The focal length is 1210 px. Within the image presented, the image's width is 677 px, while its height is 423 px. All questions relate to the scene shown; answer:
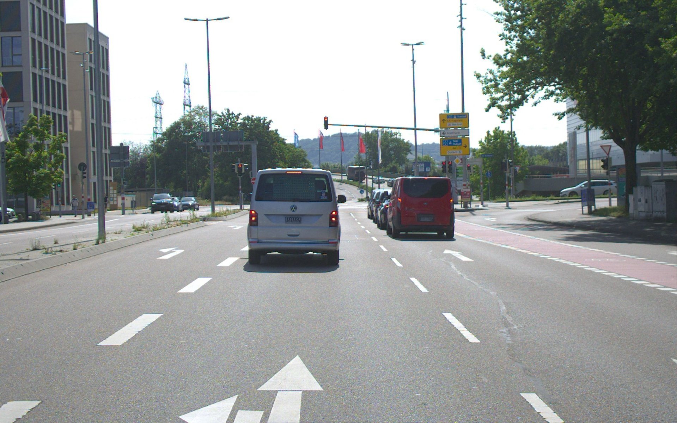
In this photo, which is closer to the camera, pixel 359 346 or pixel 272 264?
pixel 359 346

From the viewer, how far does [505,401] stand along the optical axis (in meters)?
8.71

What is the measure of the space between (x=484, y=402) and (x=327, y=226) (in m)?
14.9

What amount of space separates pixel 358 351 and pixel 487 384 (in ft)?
6.80

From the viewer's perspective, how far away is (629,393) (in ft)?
30.1

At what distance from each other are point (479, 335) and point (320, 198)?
1104 cm

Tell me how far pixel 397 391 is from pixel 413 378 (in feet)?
2.12

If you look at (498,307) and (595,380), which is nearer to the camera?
(595,380)

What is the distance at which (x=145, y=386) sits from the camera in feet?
30.1

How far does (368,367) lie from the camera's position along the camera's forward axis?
10270 mm

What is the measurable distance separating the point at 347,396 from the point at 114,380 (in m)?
1.92

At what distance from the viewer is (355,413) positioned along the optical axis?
323 inches

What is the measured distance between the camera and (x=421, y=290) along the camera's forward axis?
18.0 metres

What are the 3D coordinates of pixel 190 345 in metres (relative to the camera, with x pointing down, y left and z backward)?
(1.32, 1.40, -11.61)

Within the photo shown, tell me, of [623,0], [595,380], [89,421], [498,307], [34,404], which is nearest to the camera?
[89,421]

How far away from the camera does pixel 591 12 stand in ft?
142

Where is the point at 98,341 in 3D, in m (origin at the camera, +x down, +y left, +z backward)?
(1.31, 2.34, -11.88)

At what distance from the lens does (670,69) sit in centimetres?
3978

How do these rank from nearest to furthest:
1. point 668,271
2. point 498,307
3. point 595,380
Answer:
point 595,380 < point 498,307 < point 668,271

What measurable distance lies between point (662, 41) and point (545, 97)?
18.4m

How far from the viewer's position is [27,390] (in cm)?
897

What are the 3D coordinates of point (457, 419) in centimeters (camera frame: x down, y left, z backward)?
(140, -80, -801)

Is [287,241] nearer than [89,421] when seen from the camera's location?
No
